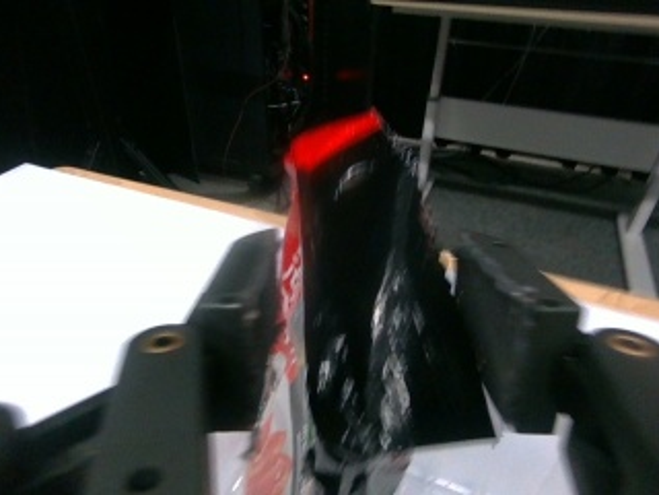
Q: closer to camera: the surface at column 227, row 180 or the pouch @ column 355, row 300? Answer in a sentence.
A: Between the pouch @ column 355, row 300 and the surface at column 227, row 180, the nearer to the camera turns out to be the pouch @ column 355, row 300.
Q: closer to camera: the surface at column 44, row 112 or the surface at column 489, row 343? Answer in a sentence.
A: Between the surface at column 489, row 343 and the surface at column 44, row 112, the nearer to the camera turns out to be the surface at column 489, row 343.
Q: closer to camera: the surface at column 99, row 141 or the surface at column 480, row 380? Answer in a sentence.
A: Between the surface at column 480, row 380 and the surface at column 99, row 141, the nearer to the camera turns out to be the surface at column 480, row 380.
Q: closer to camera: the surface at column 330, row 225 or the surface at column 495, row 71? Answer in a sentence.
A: Between the surface at column 495, row 71 and the surface at column 330, row 225, the nearer to the camera turns out to be the surface at column 330, row 225.
